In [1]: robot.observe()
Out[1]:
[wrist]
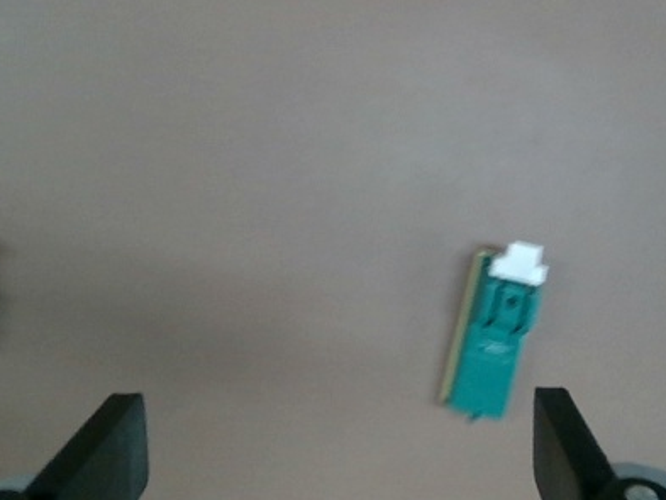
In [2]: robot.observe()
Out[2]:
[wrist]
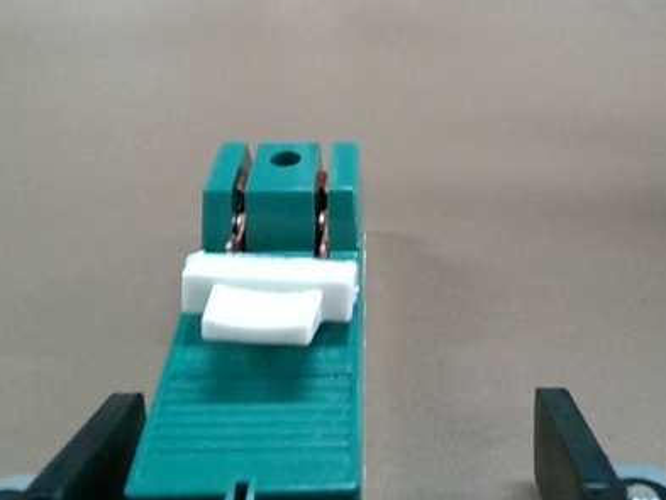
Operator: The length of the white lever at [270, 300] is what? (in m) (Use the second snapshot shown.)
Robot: I'd say 0.037 metres.
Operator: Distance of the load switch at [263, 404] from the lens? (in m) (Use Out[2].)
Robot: It's about 0.130 metres away.
